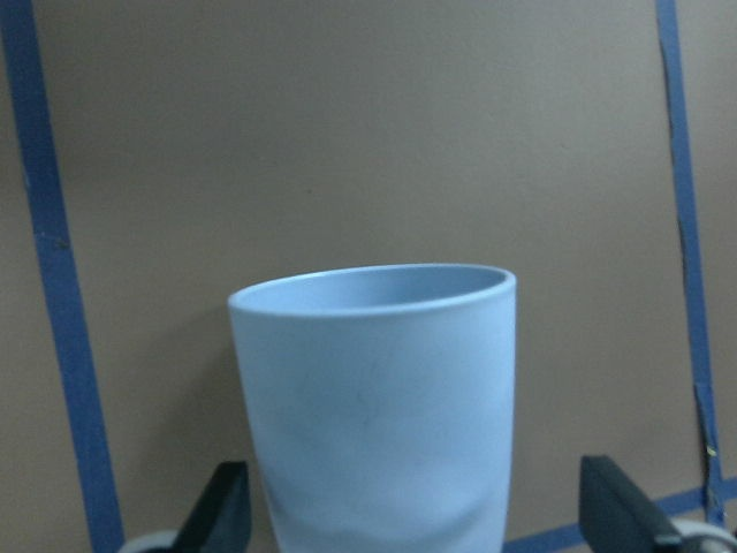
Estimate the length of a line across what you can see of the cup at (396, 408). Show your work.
Actual span ≈ 7.8 cm
Edge pixels: (247, 408), (513, 408)
Span in the image = 513 − 247 = 266 px
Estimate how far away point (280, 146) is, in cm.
18.5
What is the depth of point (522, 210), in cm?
20.9
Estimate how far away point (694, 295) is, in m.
0.231
